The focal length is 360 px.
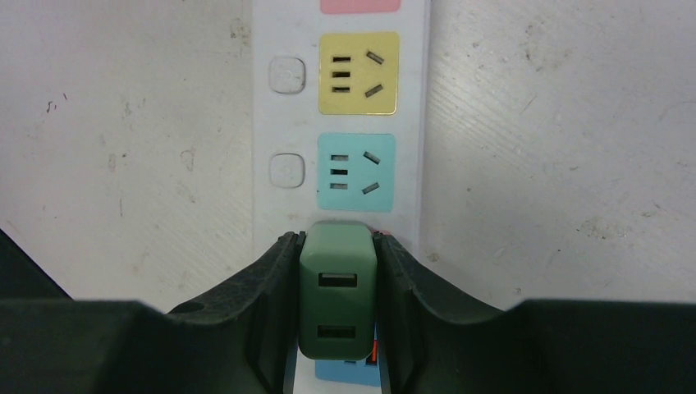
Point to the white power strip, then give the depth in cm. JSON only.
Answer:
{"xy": [410, 123], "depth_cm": 15.6}

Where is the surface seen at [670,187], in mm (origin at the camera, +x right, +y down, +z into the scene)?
(143, -4, 154)

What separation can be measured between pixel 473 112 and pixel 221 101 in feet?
0.457

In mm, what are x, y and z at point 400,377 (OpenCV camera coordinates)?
(13, 42, 83)

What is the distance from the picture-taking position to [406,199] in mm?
159

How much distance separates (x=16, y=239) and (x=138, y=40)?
183 mm

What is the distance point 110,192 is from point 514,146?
24.8 centimetres

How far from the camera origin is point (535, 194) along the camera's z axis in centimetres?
16.9

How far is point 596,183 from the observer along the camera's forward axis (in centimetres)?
16.2

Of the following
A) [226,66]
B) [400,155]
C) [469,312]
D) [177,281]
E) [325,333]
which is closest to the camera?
[469,312]

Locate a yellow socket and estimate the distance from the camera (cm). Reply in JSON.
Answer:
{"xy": [358, 74], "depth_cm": 15.7}

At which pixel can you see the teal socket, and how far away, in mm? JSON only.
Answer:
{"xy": [355, 173], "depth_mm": 161}

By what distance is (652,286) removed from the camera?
16.1cm

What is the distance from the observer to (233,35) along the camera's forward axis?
199mm

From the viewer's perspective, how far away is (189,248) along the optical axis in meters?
0.225

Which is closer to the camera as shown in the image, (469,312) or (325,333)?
(469,312)

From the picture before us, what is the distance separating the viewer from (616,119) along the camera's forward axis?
156 millimetres

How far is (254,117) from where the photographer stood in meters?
0.168

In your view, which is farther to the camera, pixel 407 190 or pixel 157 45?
pixel 157 45

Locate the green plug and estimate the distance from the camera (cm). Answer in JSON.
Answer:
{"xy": [337, 291], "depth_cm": 11.9}

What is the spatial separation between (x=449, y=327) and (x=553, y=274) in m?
0.154
